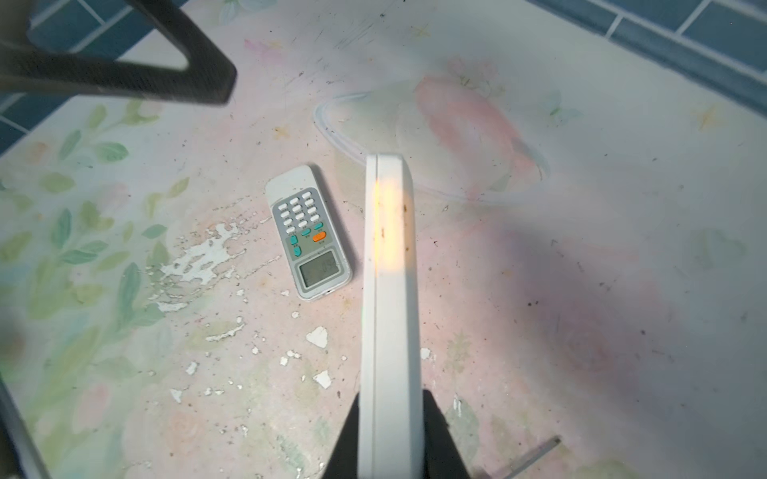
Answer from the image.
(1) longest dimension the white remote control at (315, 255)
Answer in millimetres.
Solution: 135
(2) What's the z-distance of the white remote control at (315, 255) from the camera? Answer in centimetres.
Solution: 26.6
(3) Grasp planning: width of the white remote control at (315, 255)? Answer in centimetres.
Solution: 5.5
